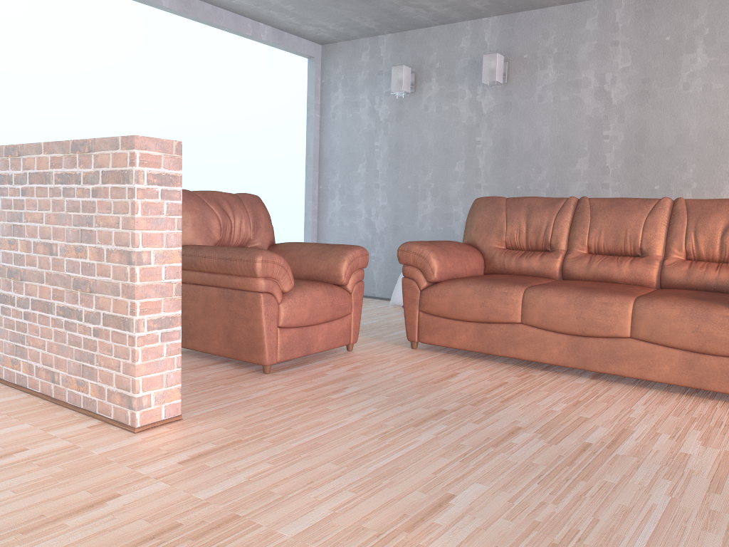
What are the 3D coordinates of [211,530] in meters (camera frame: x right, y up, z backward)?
(-0.39, -0.65, -1.60)

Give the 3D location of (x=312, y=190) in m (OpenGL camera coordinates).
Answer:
(-0.52, 0.84, -6.36)

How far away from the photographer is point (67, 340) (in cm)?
251

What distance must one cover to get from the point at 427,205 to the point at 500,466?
3.83 m

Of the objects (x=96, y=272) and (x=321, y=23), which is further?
(x=321, y=23)

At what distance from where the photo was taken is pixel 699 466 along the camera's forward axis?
212cm

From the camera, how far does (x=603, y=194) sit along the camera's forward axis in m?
4.80

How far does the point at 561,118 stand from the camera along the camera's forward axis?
4953 mm

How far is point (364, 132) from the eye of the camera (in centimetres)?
605

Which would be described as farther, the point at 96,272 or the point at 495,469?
the point at 96,272

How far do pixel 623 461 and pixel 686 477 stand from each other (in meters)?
0.19

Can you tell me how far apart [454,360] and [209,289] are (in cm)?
141

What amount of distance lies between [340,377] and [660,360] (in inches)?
60.5

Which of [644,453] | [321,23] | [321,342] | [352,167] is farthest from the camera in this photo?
[352,167]

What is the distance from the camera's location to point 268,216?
13.1 feet

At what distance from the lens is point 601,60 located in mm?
4749

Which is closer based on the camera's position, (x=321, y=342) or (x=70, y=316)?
(x=70, y=316)

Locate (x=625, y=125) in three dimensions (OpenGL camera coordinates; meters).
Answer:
(1.93, 1.09, -4.68)

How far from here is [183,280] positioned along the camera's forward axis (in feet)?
10.9

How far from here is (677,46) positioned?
14.6ft

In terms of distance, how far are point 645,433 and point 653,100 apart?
300 centimetres

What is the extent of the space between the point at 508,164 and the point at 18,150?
12.2ft

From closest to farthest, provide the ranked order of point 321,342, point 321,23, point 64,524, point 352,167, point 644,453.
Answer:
point 64,524, point 644,453, point 321,342, point 321,23, point 352,167
